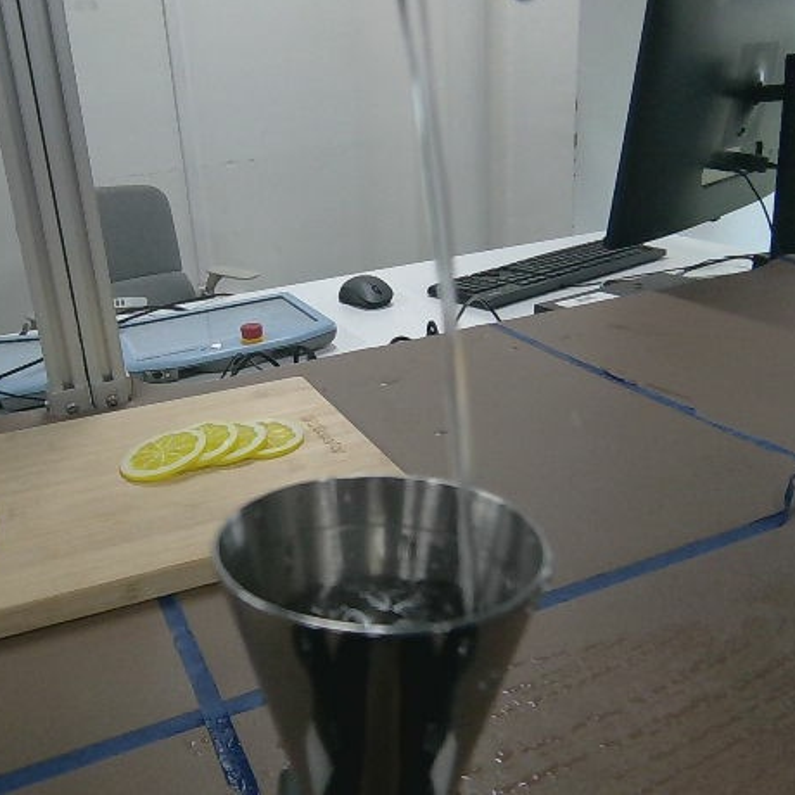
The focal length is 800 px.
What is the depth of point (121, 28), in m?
2.35
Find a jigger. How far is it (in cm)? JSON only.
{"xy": [384, 591], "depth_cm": 13.7}
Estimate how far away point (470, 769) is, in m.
0.30
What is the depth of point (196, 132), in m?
2.52
